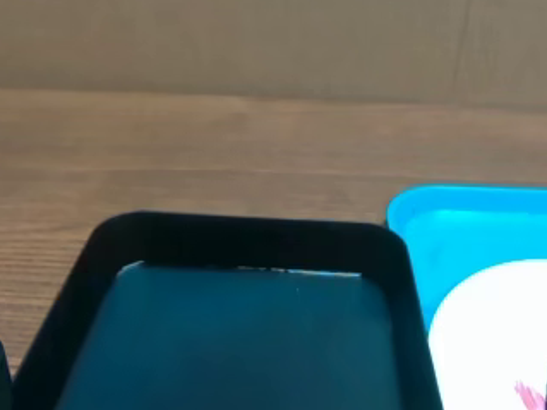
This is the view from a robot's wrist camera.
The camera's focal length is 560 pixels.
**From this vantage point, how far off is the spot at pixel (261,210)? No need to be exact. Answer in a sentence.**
The camera is 430 mm from the spot at pixel (261,210).

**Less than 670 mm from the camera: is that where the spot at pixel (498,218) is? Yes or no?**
yes

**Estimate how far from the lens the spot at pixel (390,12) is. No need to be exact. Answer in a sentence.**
The spot at pixel (390,12) sits about 561 mm away.

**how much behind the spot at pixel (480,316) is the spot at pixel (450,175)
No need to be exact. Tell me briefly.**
by 162 mm

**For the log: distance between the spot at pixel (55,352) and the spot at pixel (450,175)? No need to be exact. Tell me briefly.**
~338 mm

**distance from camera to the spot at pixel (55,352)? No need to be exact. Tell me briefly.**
288 mm.

